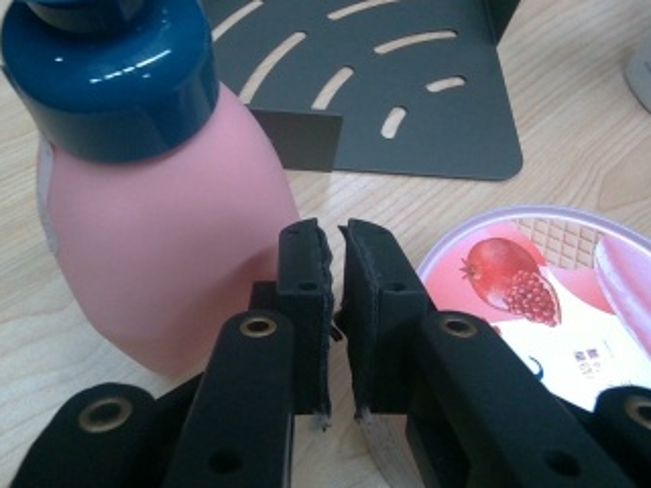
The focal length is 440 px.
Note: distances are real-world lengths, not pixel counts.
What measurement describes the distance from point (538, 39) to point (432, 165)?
13.5cm

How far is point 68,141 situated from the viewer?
66 mm

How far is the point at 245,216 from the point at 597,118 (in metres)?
0.253

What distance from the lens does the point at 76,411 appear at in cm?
5.6

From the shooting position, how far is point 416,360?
79 millimetres

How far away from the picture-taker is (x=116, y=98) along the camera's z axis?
0.073 metres

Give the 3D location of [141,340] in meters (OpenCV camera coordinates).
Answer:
(-0.044, 0.023, 0.102)

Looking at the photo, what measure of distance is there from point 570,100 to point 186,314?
0.264 metres

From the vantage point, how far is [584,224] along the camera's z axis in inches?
5.56

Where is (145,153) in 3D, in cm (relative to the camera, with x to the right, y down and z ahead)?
(-2.9, -1.5, 7.0)

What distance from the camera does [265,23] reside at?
0.272m

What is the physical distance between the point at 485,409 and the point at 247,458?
3.0cm

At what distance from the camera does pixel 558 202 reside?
0.767 feet

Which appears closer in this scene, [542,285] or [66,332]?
[542,285]

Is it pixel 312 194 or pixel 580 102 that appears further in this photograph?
pixel 580 102

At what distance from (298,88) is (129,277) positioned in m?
0.192

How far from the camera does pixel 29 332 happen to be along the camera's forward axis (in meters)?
0.175

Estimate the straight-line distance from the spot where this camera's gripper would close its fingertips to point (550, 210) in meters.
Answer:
0.077

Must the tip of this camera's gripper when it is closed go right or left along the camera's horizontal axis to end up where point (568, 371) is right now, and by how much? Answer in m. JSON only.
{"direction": "right", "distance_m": 0.062}

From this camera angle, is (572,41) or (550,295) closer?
(550,295)

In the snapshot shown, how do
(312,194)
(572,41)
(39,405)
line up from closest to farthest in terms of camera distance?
(39,405)
(312,194)
(572,41)

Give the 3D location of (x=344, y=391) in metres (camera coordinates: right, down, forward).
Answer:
(0.007, 0.059, 0.179)

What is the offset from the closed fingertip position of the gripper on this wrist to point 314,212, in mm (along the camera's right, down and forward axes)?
(-6, -23, 101)

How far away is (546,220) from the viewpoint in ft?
0.462

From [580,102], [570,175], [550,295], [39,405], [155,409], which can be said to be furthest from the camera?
[580,102]

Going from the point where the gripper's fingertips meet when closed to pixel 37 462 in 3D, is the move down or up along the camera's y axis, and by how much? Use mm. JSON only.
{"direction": "down", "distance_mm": 18}

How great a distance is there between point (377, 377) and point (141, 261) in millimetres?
50
